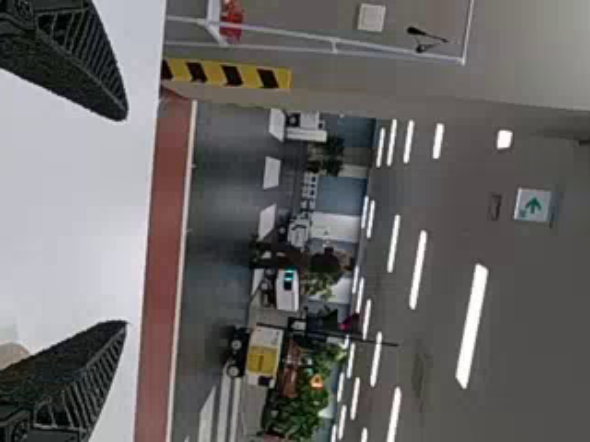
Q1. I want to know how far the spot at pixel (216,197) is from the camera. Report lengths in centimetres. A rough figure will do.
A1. 406 centimetres

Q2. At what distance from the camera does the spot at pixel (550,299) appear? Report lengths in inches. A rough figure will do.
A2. 112 inches

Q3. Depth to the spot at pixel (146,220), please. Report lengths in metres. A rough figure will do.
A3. 0.55 metres

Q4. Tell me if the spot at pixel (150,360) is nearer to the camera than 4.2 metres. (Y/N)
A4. Y

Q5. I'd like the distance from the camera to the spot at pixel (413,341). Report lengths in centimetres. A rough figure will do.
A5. 629 centimetres

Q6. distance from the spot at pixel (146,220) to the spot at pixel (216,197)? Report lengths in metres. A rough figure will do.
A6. 3.57 metres

